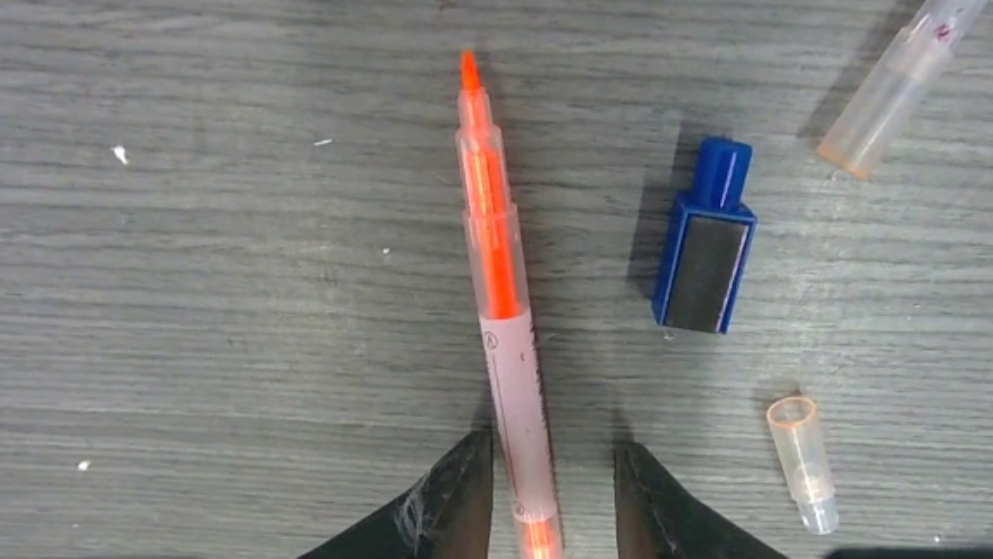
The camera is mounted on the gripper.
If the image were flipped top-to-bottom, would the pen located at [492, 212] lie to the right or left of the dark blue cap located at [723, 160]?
Left
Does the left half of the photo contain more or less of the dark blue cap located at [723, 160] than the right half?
Less
